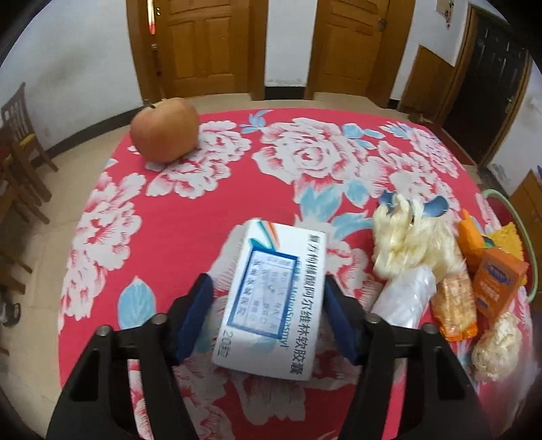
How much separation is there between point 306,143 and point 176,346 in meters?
0.22

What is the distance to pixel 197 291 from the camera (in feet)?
0.32

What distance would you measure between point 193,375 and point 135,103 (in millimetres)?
1829

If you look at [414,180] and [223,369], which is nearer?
[223,369]

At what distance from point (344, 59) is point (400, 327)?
7.336 feet

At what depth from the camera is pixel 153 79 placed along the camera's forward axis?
45.97 inches

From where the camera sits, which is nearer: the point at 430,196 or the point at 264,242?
the point at 264,242

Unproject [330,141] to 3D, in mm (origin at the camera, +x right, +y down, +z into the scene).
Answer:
(72, -96, 221)

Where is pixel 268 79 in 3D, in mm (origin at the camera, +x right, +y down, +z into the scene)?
(-2, -1146, 1357)

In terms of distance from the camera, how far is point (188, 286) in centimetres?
12.2

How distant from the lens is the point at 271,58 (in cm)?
120.3

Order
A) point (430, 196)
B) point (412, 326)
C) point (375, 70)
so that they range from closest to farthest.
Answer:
point (412, 326), point (430, 196), point (375, 70)

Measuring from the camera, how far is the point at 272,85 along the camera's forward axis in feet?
4.65

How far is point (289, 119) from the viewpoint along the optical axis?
0.25m

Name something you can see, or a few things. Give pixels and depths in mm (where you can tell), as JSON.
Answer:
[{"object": "white box", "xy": [271, 302], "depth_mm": 99}, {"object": "basin", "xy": [524, 236]}]

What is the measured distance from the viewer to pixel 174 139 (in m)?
0.16

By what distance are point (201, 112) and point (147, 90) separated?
50.3 cm

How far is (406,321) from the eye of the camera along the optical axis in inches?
3.22
